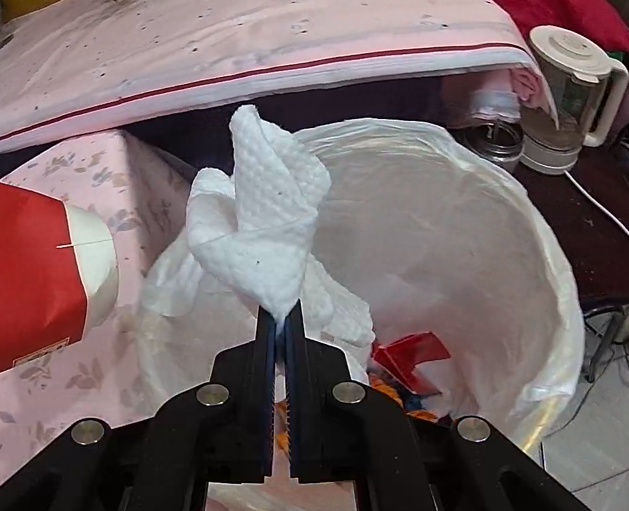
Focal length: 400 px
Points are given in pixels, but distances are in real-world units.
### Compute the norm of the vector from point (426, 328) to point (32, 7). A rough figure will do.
135 cm.

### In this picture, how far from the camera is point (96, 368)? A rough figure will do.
22 cm.

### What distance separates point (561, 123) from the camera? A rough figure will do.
52 cm.

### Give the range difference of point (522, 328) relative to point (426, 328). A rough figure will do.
-16 cm.

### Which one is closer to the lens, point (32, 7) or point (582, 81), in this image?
Point (582, 81).

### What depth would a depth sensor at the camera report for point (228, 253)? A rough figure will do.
12 cm.

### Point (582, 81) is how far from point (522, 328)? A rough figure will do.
40 cm.

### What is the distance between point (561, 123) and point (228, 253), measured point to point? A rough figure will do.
61 cm.

